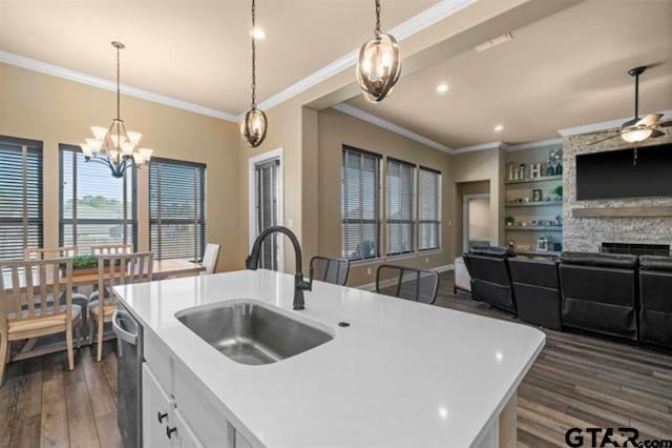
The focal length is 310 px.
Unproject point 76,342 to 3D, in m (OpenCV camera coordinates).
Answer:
(-2.61, 1.18, 3.12)

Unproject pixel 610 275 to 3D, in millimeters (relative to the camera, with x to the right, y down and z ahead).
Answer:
(2606, 483, 2951)

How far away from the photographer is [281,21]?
2902mm

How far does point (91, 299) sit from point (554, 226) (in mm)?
8443

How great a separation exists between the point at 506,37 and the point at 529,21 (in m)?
0.68

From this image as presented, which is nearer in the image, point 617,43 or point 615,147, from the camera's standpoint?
point 617,43

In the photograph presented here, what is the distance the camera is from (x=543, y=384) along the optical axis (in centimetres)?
242

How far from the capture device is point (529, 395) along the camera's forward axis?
2.27 m

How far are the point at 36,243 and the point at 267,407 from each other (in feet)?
15.1

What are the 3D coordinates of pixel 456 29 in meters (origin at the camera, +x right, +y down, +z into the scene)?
(1.02, -1.64, 2.63)

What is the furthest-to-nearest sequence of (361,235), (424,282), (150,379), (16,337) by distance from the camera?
(361,235), (16,337), (424,282), (150,379)

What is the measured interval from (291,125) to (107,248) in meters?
2.87

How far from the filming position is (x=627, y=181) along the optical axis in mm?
5699

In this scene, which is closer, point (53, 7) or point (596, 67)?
point (53, 7)

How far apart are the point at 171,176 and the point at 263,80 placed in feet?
6.76

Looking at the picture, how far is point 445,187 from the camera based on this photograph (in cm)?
786

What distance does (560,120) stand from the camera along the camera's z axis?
5.69 meters

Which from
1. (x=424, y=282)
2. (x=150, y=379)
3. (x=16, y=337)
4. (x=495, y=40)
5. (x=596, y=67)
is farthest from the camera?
(x=596, y=67)

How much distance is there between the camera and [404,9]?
2.75 metres

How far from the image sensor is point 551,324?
3504 mm

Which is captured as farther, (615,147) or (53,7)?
(615,147)

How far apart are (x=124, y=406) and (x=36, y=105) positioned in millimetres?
3958

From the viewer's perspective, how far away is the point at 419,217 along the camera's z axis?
692 cm
